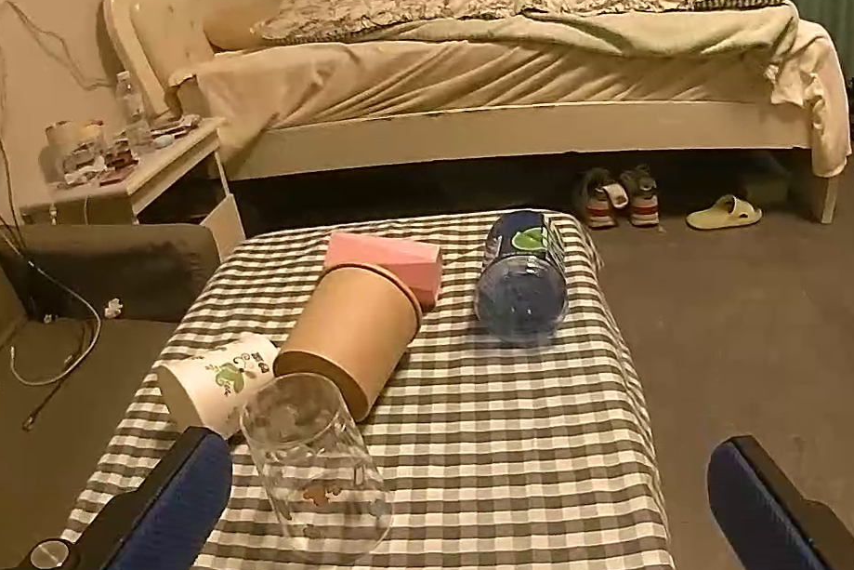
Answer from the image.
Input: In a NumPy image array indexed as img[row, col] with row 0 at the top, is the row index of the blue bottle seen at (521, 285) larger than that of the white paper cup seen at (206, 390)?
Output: no
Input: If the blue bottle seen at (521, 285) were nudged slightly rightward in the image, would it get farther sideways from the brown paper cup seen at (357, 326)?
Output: yes
